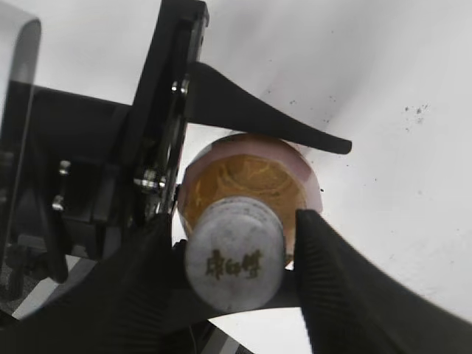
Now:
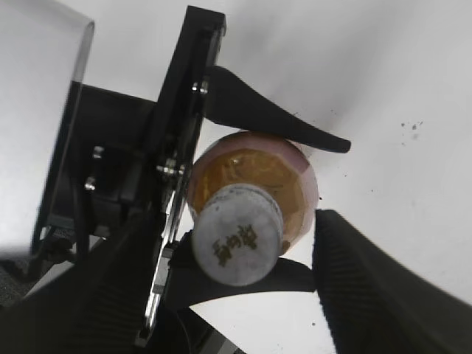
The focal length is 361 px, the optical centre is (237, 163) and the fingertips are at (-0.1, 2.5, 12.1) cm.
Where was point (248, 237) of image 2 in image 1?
[247, 261]
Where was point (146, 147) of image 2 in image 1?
[120, 160]
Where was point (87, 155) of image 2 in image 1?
[54, 171]
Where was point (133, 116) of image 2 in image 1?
[105, 124]
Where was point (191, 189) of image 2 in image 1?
[182, 197]
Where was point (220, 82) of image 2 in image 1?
[202, 81]
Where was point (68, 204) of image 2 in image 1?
[36, 224]
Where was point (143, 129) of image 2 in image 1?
[116, 138]
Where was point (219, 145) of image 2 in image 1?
[213, 149]
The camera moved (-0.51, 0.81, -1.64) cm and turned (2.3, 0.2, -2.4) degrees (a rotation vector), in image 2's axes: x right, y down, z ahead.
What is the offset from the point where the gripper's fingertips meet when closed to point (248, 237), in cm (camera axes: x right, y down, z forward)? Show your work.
In image 1: (247, 261)
Lens distortion: small
Without the rotation = (247, 261) rotated by (-2.3, -0.2, 2.4) degrees = (241, 277)
Shift in y = 277 − 237 = 40 px
Pixels from centre = 277 − 163 = 114 px
Depth = (focal length × move down − pixels from centre × move ahead) ÷ shift = (361 × 0.81 − 114 × (-1.64)) ÷ 40 = (292.41 − (-186.96)) ÷ 40 = 479.37 ÷ 40 = 12.0 cm
Right of the camera = (x − centre x) × depth ÷ focal length = (248 − 237) × 12.0 ÷ 361 = 0.4 cm
Down from the camera = (y − centre y) × depth ÷ focal length = (237 − 163) × 12.0 ÷ 361 = 2.5 cm
Offset = (right, down, depth) − fingertips = (0.4, 2.5, 12.0) − (-0.1, 2.5, 12.1) = (0.5, 0.0, -0.1) cm
Would the fingertips close on that exact spot? yes
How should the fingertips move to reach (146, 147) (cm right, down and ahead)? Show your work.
In image 1: (120, 160)
Lens distortion: small
Without the rotation = (120, 160) rotated by (-2.3, -0.2, 2.4) degrees = (119, 170)
Shift in x = 119 − 146 = -27 px
Pixels from centre = 119 − 237 = -118 px
Depth = (focal length × move right − pixels from centre × move ahead) ÷ shift = (361 × (-0.51) − (-118) × (-1.64)) ÷ (-27) = (-184.11 − 193.52) ÷ (-27) = -377.63 ÷ (-27) = 14.0 cm
Right of the camera = (x − centre x) × depth ÷ focal length = (146 − 237) × 14.0 ÷ 361 = -3.5 cm
Down from the camera = (y − centre y) × depth ÷ focal length = (147 − 163) × 14.0 ÷ 361 = -0.6 cm
Offset = (right, down, depth) − fingertips = (-3.5, -0.6, 14.0) − (-0.1, 2.5, 12.1) = (-3.4, -3.1, 1.9) cm
Would the fingertips close on that exact spot? no
